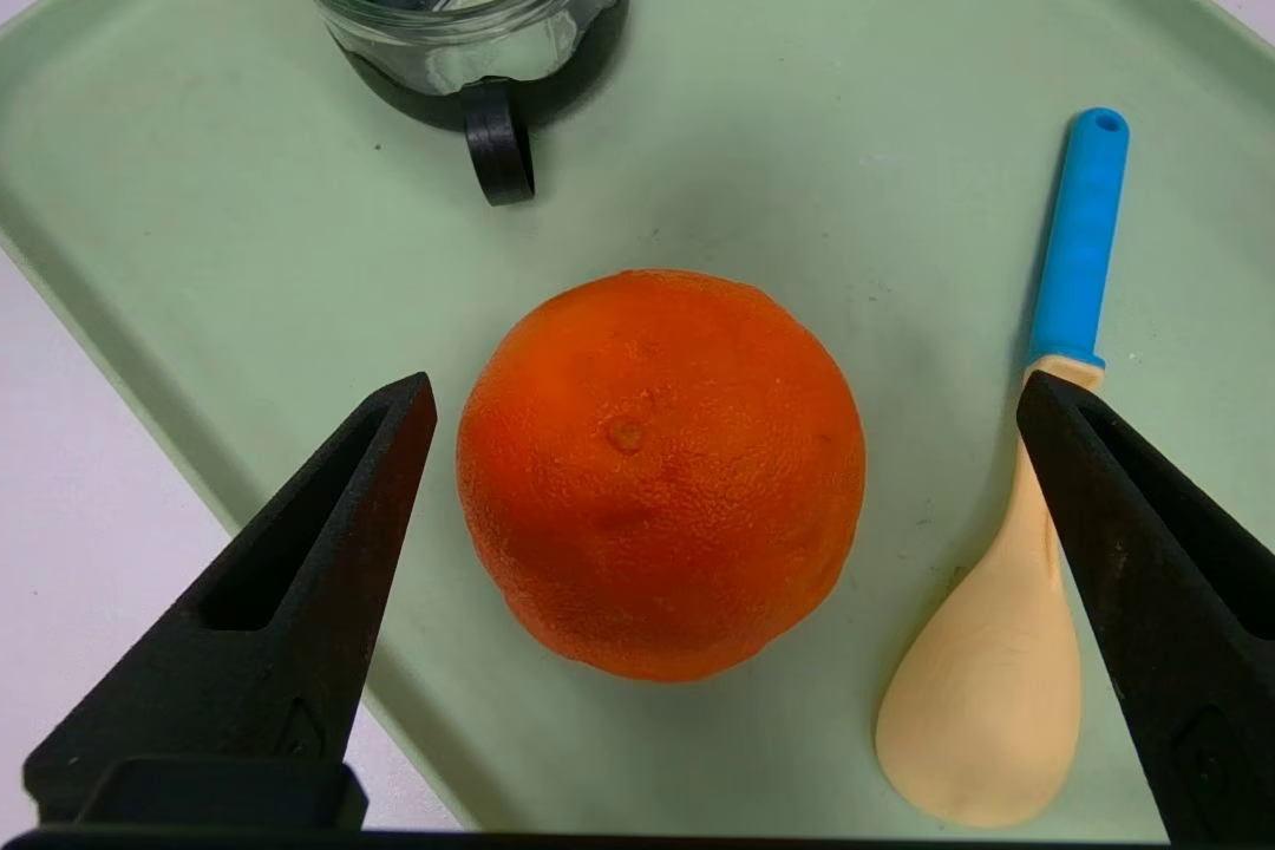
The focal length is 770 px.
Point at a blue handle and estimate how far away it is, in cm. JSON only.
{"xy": [1079, 246], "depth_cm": 18.3}
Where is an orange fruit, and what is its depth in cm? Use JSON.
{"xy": [665, 456], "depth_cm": 11.0}
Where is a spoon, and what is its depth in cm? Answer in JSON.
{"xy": [979, 716], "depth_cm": 16.0}
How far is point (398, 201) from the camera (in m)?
0.20
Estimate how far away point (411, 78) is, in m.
0.17
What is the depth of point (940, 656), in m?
0.16
